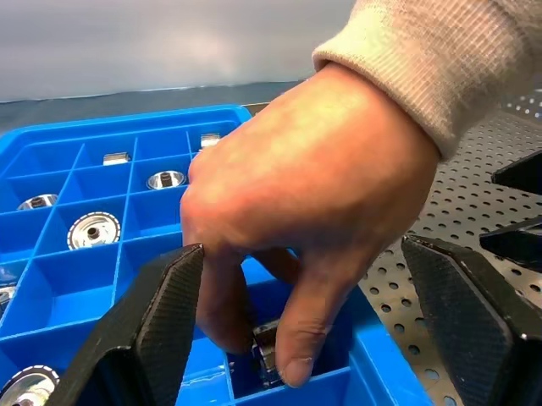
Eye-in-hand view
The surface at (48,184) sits 11.4 inches from the camera.
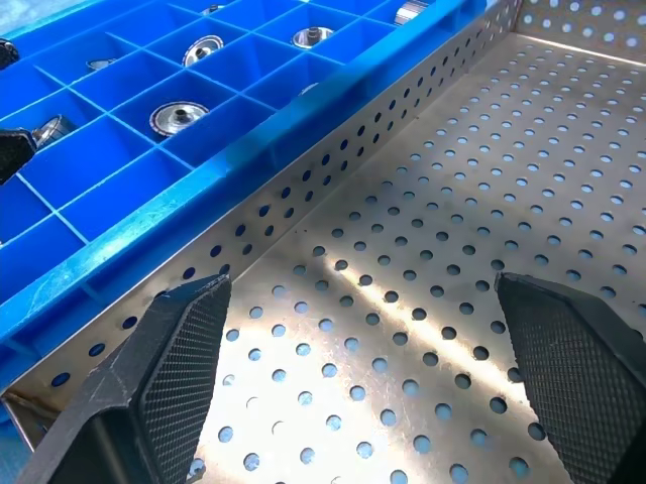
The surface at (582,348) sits 2.7 inches from the camera.
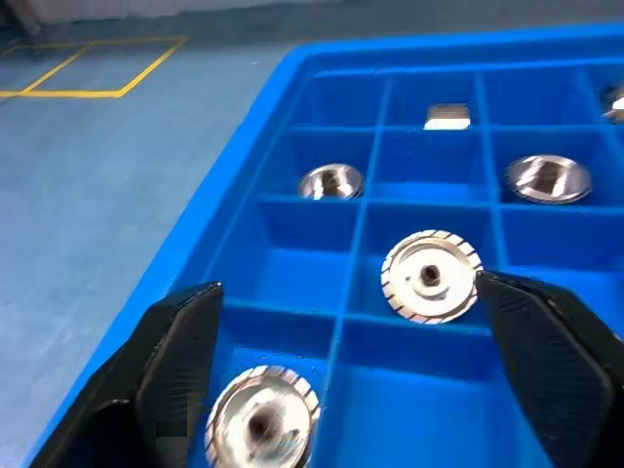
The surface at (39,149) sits 13.5 inches from the camera.
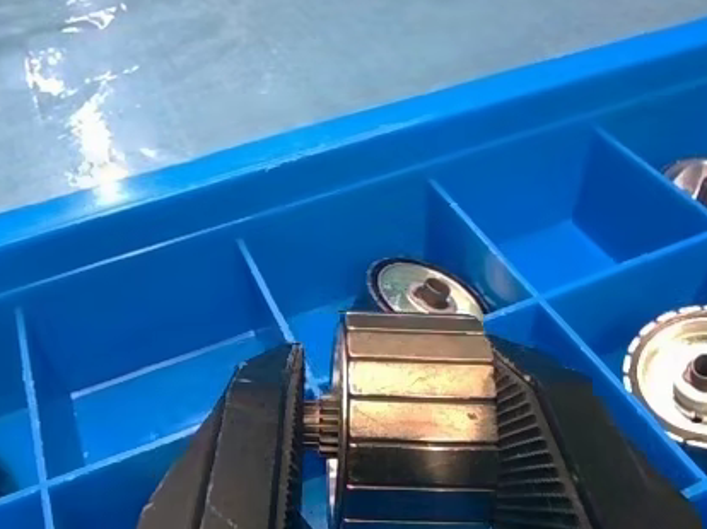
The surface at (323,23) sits 14.1 inches from the camera.
